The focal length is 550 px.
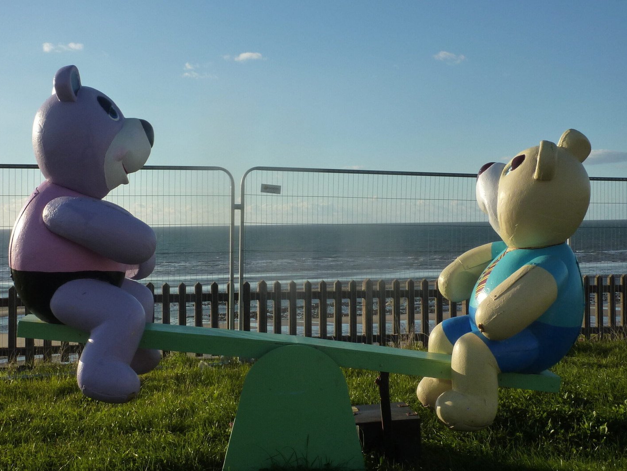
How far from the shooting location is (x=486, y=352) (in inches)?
111

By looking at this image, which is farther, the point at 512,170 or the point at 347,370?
the point at 347,370

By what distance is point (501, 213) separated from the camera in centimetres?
305

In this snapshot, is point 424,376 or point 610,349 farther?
point 610,349

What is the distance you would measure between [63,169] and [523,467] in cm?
292

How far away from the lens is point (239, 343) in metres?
2.75

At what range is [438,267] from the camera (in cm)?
2306

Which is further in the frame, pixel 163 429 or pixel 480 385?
pixel 163 429

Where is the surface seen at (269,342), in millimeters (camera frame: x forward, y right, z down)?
(2745, -219, 537)

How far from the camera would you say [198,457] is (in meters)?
3.07

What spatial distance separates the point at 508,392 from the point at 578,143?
1970 mm

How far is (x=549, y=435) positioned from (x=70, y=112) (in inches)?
135

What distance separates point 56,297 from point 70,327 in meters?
0.20

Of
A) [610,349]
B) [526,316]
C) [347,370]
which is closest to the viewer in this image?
[526,316]

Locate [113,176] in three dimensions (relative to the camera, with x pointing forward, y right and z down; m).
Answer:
(2.86, -1.05, -0.31)

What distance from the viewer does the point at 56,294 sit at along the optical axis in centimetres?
261

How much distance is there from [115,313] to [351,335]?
4.57 m

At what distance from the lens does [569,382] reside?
14.7 ft

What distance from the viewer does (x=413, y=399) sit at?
420cm

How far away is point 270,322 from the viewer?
11.8 meters

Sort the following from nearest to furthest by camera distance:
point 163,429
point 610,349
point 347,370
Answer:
1. point 163,429
2. point 347,370
3. point 610,349

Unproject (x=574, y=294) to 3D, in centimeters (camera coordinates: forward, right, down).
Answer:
(290, 137, 31)

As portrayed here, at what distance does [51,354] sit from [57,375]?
4.35 ft
